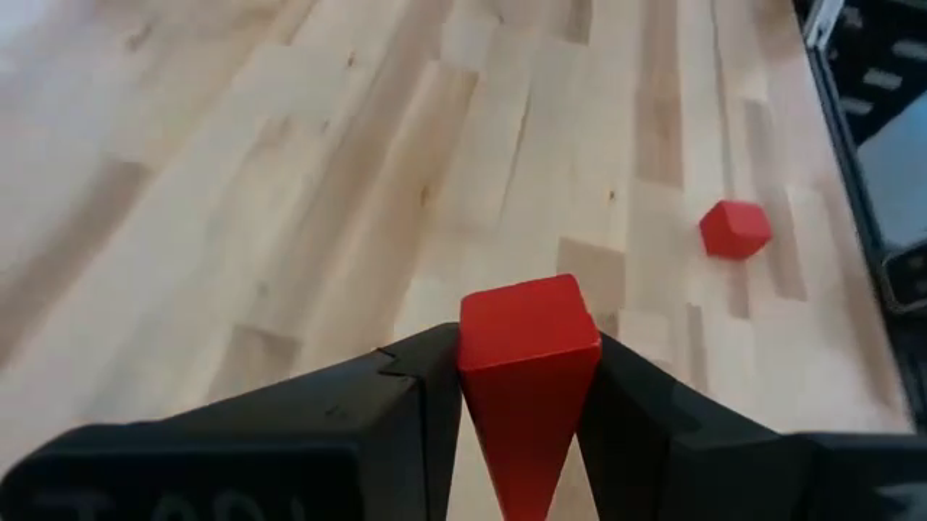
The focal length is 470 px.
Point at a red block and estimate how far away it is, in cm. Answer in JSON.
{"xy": [529, 326], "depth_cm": 9.2}
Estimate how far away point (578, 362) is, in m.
0.086
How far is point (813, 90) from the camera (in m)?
0.464
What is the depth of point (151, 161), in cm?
30.4
